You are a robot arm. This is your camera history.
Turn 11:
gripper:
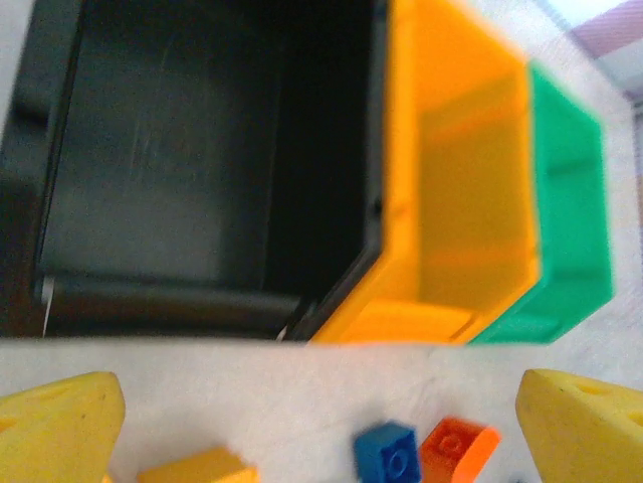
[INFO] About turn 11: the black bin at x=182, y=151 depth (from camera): 7.5 in
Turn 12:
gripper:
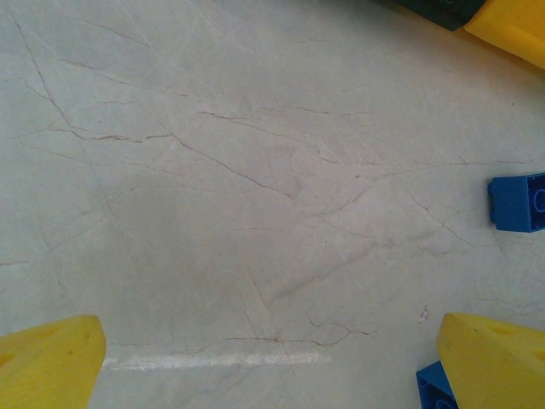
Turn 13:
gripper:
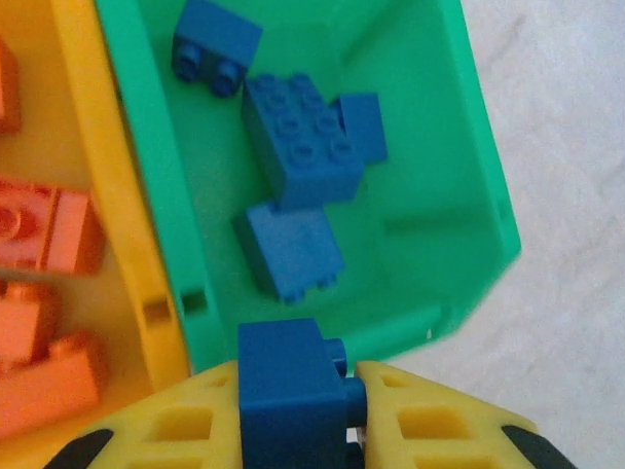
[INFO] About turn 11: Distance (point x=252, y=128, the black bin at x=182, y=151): 1.7 in
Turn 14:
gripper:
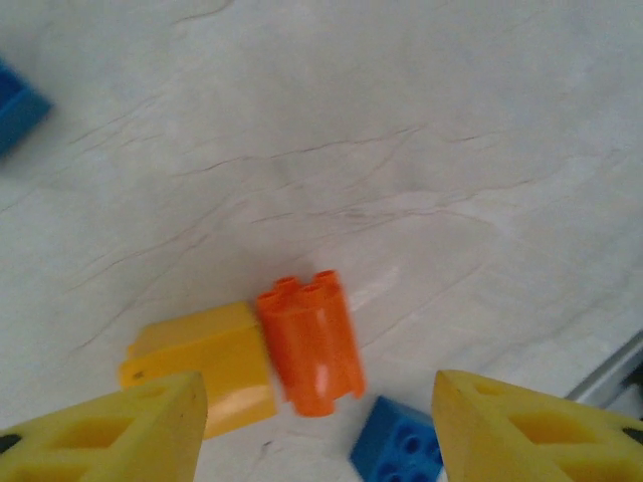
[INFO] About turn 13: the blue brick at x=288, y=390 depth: 2.9 in
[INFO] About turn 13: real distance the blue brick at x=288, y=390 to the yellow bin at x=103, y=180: 2.7 in
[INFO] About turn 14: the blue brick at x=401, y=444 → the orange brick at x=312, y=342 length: 2.4 in
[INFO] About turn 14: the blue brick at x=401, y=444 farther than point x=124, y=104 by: 0.8 in
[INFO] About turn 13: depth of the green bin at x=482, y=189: 5.8 in
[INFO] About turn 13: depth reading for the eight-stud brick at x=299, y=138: 6.2 in
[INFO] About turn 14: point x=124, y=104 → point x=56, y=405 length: 4.2 in
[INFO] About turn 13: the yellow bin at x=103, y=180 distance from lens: 4.0 in
